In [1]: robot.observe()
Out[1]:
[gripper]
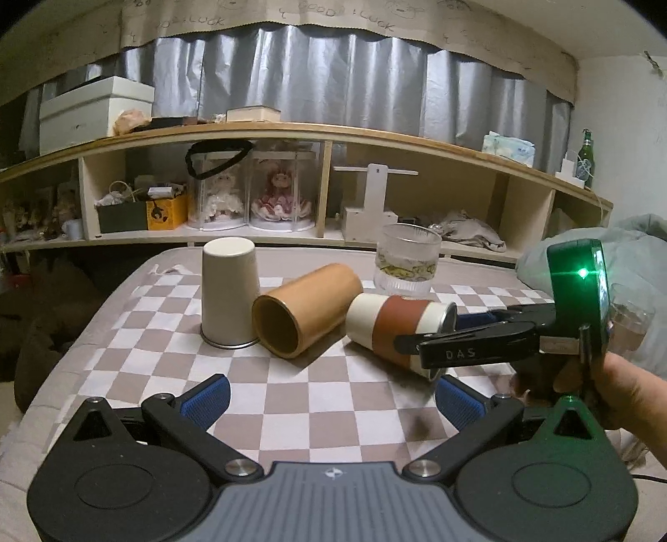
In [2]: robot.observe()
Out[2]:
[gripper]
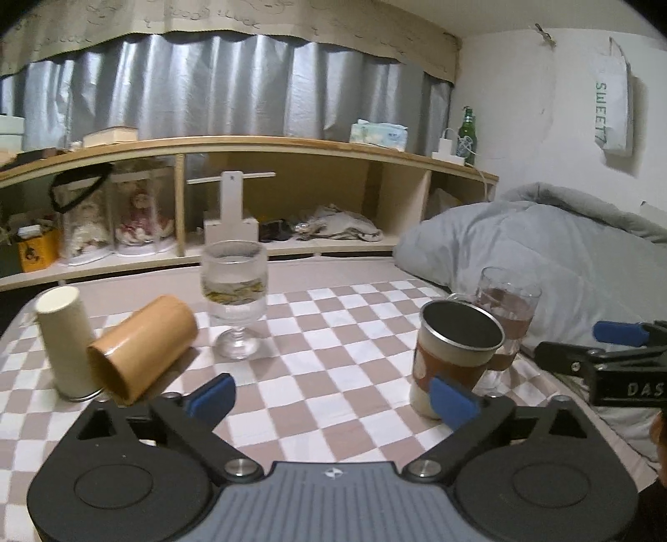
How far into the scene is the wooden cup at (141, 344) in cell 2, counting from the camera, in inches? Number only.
10.4
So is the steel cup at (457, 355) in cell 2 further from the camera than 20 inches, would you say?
nope
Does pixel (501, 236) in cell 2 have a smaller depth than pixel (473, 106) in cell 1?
yep
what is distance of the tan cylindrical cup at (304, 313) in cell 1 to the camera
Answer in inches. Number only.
12.0
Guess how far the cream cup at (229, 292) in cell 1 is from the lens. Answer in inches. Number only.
12.3
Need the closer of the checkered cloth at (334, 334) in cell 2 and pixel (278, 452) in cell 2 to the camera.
pixel (278, 452) in cell 2
